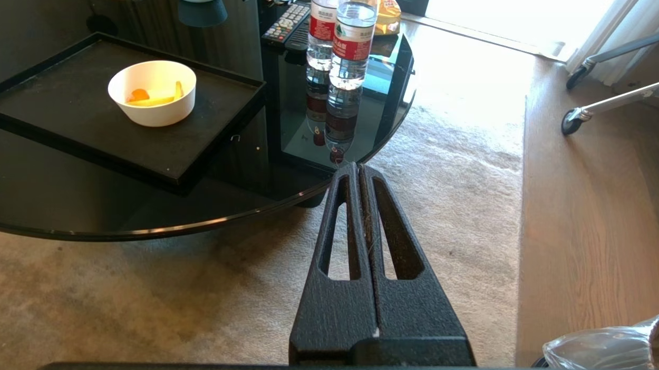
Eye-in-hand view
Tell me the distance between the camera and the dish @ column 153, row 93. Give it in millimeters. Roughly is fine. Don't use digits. Five hundred forty-three millimetres.
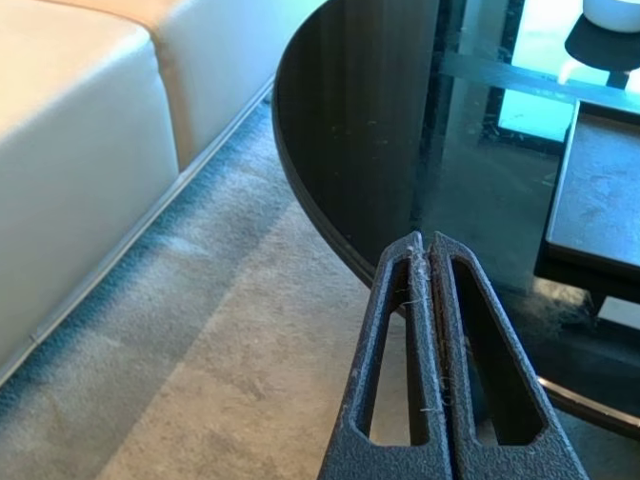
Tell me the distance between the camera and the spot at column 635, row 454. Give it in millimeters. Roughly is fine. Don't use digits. Eight hundred twenty-three millimetres.
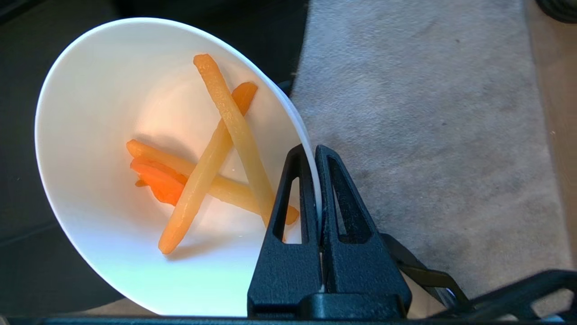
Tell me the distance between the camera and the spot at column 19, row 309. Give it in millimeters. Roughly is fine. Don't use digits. Four hundred thirty-seven millimetres.
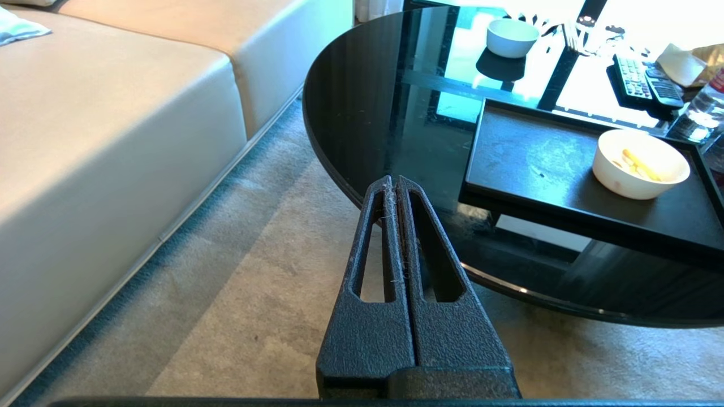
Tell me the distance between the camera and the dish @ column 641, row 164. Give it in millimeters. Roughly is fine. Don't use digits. Five hundred sixty-one millimetres.
